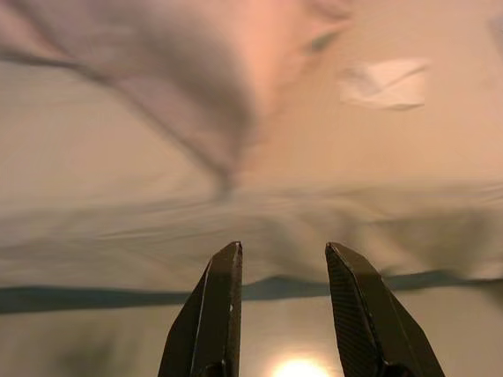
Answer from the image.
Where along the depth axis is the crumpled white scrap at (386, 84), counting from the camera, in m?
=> It's about 0.444 m away.
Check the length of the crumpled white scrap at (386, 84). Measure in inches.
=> About 4.4 in, I think.
